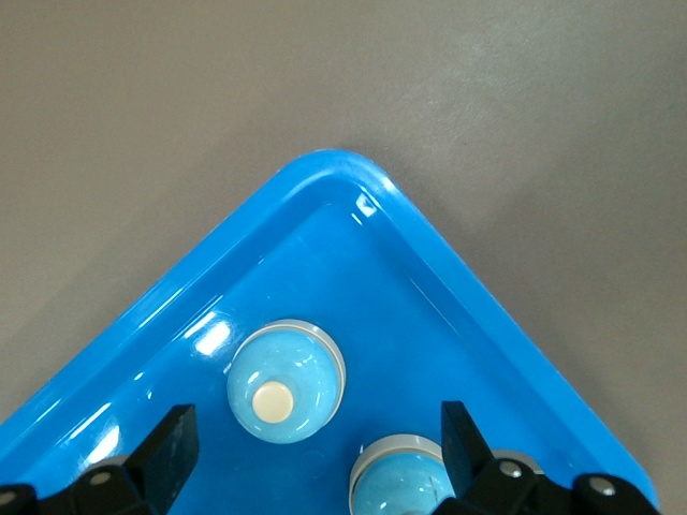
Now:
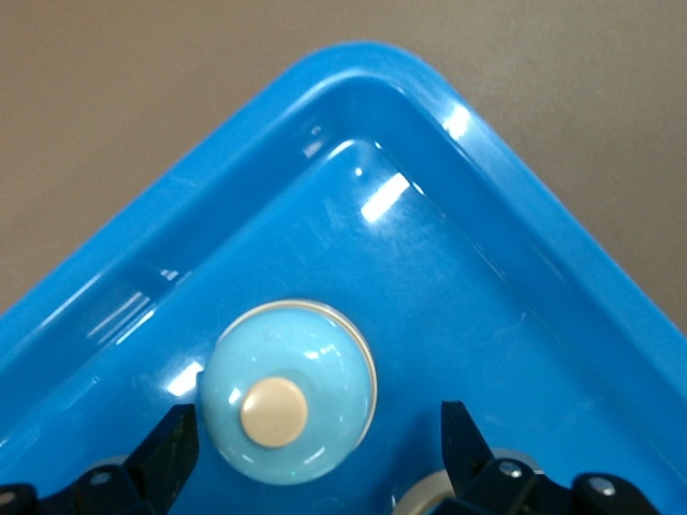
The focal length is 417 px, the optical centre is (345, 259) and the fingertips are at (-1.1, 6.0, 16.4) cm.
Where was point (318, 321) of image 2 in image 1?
[303, 340]
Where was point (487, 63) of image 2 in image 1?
[432, 144]
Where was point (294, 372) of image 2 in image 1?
[286, 377]
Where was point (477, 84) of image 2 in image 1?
[424, 160]
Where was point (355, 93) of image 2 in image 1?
[329, 183]
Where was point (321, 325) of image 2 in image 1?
[305, 343]
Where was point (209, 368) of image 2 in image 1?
[232, 370]
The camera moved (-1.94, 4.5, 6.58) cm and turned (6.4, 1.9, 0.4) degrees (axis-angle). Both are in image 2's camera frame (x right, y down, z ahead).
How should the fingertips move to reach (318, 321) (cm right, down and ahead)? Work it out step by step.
In image 1: (303, 340)
Lens distortion: small
Corrected for the turn = (303, 340) rotated by (-6.4, -1.9, -0.4) degrees = (288, 390)
Disparity in y = 390 - 321 = 69 px
Pixels from centre = 390 - 259 = 131 px
Depth = (focal length * move down - pixels from centre * move ahead) / disparity = (417 * 4.5 - 131 * 6.58) / 69 = (1876.5 - 861.98) / 69 = 1014.52 / 69 = 14.7 cm
Right of the camera = (x - centre x) * depth / focal length = (318 - 345) * 14.7 / 417 = -1.0 cm
Down from the camera = (y - centre y) * depth / focal length = (321 - 259) * 14.7 / 417 = 2.2 cm
From the fingertips = (right, down, depth) - fingertips = (-1.0, 2.2, 14.7) - (-1.1, 6.0, 16.4) = (0.1, -3.8, -1.7) cm
Is that point where the fingertips would close? no
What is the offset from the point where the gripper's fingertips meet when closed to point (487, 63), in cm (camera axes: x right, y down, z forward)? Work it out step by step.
In image 1: (432, 144)
Lens distortion: small
Corrected for the turn = (432, 144) rotated by (-6.4, -1.9, -0.4) degrees = (415, 193)
Disparity in y = 193 - 63 = 130 px
Pixels from centre = 193 - 259 = -66 px
Depth = (focal length * move down - pixels from centre * move ahead) / disparity = (417 * 4.5 - (-66) * 6.58) / 130 = (1876.5 - (-434.28)) / 130 = 2310.78 / 130 = 17.8 cm
Right of the camera = (x - centre x) * depth / focal length = (487 - 345) * 17.8 / 417 = 6.1 cm
Down from the camera = (y - centre y) * depth / focal length = (63 - 259) * 17.8 / 417 = -8.4 cm
From the fingertips = (right, down, depth) - fingertips = (6.1, -8.4, 17.8) - (-1.1, 6.0, 16.4) = (7.2, -14.4, 1.4) cm
Is that point where the fingertips would close? no
